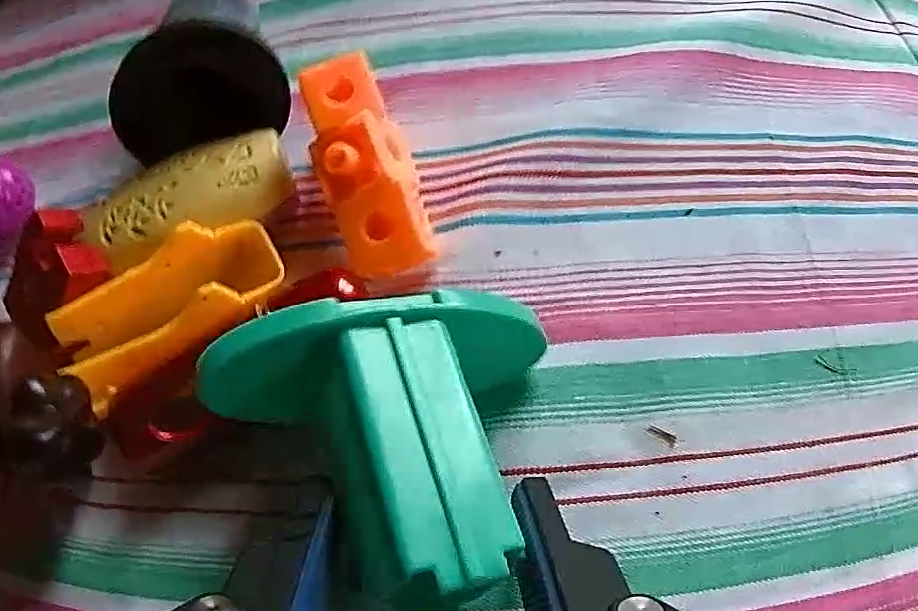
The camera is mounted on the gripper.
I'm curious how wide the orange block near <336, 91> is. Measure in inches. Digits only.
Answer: 0.8
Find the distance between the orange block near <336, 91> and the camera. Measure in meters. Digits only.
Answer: 0.155
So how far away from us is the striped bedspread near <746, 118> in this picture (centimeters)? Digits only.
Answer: 17.6
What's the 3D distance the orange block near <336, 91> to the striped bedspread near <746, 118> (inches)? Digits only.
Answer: 5.2
